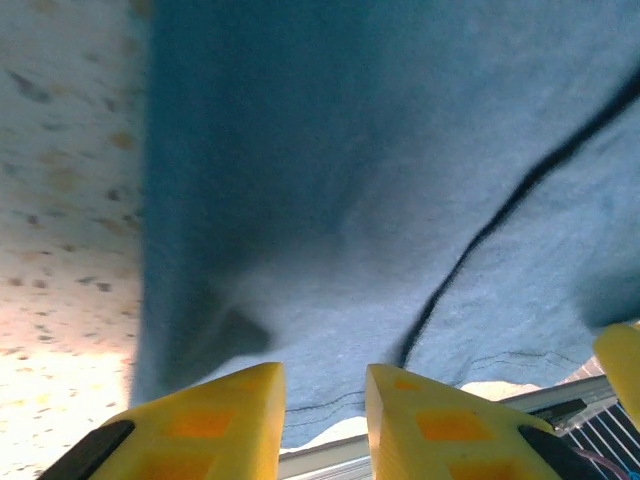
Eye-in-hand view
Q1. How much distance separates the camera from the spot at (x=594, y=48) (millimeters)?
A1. 77 mm

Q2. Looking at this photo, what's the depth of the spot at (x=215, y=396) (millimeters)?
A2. 72 mm

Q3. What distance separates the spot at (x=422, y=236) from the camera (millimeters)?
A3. 96 mm

